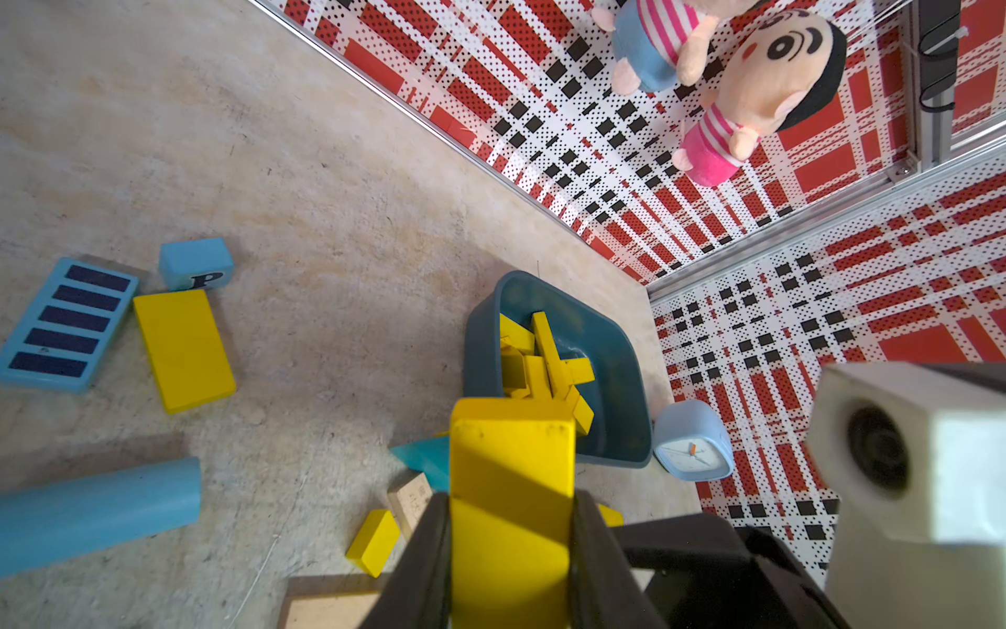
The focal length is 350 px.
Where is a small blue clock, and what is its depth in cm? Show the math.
Pixel: (693, 451)
Edges: (684, 401), (698, 481)
Span in pixels = √((698 − 684)² + (481 − 401)²) = 81 px
Physical span ≈ 11.4 cm
Distance = focal length × physical span ÷ span in pixels = 350 × 11.4 ÷ 81 = 49.3 cm
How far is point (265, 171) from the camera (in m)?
0.277
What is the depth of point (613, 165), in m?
0.575
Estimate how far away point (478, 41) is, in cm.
41.7
